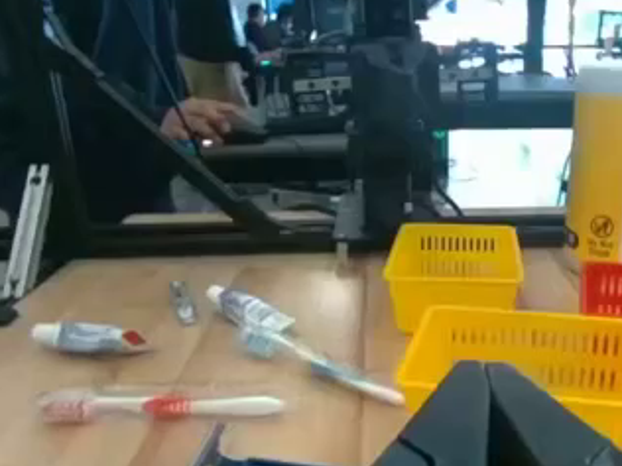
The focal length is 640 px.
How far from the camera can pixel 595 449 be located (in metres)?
0.07

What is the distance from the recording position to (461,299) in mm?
502

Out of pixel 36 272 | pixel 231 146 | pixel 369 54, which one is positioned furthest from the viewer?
pixel 231 146

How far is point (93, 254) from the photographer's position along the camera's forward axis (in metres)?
0.78

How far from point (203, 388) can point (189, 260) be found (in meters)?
0.29

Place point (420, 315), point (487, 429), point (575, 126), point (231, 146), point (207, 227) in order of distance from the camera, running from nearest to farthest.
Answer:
point (487, 429) → point (420, 315) → point (575, 126) → point (207, 227) → point (231, 146)

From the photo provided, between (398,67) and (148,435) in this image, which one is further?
(398,67)

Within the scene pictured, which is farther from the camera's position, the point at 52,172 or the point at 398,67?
the point at 52,172

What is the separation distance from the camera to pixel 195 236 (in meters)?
0.77

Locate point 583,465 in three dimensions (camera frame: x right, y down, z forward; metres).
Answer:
(0.029, 0.025, 0.063)

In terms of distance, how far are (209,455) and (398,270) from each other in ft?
0.88

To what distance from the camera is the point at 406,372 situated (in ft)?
1.19

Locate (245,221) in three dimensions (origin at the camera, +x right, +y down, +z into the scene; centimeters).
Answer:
(-7.1, -1.2, 76.1)

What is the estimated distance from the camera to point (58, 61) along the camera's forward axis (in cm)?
71.8

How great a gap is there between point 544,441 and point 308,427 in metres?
0.36

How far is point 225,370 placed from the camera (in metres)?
0.50

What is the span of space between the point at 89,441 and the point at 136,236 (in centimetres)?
38.5

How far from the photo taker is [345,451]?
388 millimetres

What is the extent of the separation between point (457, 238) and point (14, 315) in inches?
16.23

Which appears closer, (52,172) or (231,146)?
(52,172)

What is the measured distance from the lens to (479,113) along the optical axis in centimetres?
104.4

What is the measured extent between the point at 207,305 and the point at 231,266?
105mm

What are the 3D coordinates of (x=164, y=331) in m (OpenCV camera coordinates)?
(-0.122, 0.086, 0.578)
